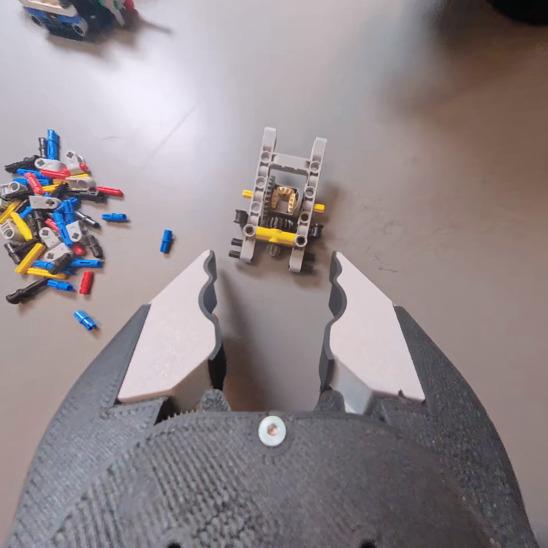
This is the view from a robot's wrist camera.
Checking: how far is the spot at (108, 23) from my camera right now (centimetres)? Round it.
18 centimetres
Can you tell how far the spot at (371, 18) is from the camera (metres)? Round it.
0.19 metres
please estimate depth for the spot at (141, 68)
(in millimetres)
176 millimetres
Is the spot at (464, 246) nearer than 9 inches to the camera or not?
yes
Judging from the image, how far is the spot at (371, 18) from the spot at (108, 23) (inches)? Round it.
8 inches
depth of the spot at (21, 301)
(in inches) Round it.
6 inches
